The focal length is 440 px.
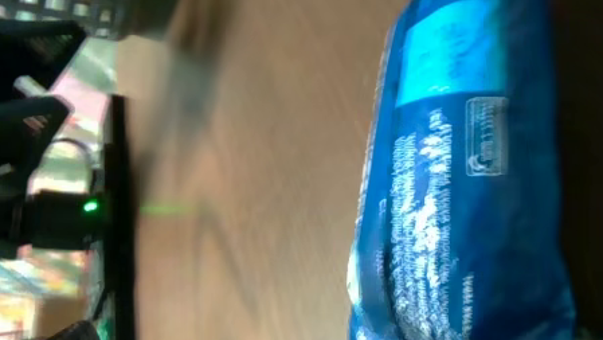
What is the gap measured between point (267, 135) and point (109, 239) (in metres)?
0.301

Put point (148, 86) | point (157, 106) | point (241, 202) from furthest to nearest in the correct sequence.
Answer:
point (148, 86) → point (157, 106) → point (241, 202)

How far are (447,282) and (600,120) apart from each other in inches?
1.92

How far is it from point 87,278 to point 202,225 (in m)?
0.255

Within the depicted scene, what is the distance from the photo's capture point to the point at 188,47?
366 millimetres

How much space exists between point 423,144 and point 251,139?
159mm

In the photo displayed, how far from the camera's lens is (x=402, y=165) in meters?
0.087

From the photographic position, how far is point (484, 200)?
0.076 meters

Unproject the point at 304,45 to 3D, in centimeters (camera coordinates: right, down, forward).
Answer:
(0.1, -5.7, 20.1)

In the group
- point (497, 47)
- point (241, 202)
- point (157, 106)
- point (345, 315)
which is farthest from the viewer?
point (157, 106)

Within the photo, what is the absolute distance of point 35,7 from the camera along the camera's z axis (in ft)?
1.275

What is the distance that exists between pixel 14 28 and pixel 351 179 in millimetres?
314

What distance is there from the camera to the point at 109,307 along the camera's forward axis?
399mm

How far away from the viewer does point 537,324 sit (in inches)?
2.89

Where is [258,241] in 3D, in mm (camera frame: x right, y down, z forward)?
(-21, 35, 210)

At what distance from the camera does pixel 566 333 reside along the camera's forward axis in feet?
0.242

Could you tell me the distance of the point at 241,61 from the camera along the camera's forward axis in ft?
0.862

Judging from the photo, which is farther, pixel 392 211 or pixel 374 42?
pixel 374 42

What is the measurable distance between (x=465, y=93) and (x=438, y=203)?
2.1 centimetres

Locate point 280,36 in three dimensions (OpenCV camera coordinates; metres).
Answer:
(-0.011, -0.067, 0.223)

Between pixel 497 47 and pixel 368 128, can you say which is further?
pixel 368 128

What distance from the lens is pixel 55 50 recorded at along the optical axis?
13.81 inches

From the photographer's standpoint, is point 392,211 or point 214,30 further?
point 214,30
